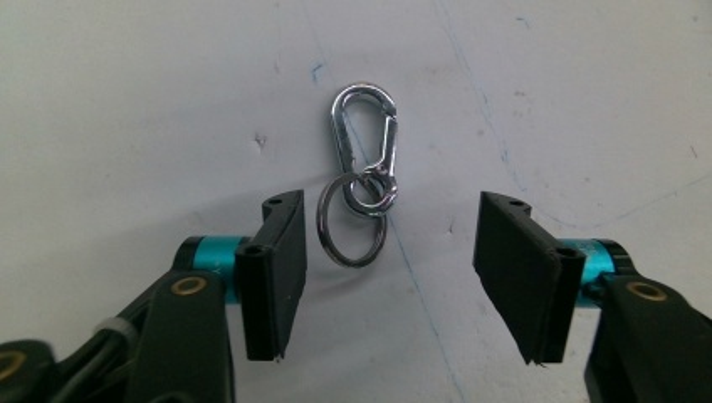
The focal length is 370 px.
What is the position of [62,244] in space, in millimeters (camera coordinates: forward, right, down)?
(110, -90, 13)

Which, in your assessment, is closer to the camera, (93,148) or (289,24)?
(93,148)

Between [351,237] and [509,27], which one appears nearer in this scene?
[351,237]

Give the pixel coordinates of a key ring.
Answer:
(351, 222)

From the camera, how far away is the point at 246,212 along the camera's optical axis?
0.401ft

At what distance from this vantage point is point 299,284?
3.65 inches

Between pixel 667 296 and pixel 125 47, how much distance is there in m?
0.164

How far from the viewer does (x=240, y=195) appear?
0.123 meters

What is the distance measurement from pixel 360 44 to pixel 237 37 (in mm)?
46

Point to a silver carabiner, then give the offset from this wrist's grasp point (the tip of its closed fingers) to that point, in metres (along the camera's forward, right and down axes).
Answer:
(361, 140), offset (0.021, -0.008, -0.030)

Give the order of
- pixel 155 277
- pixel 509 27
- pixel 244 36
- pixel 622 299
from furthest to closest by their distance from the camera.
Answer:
pixel 509 27 → pixel 244 36 → pixel 155 277 → pixel 622 299

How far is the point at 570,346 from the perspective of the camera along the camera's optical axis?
13.4cm

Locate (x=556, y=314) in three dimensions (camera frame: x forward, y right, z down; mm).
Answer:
(71, 39, 22)

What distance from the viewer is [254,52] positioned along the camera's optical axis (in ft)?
0.436

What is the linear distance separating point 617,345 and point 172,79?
0.467 ft

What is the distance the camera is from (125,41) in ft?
0.410

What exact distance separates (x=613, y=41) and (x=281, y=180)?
0.538 feet

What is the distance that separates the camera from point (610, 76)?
162 millimetres

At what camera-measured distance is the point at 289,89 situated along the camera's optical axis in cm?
13.3
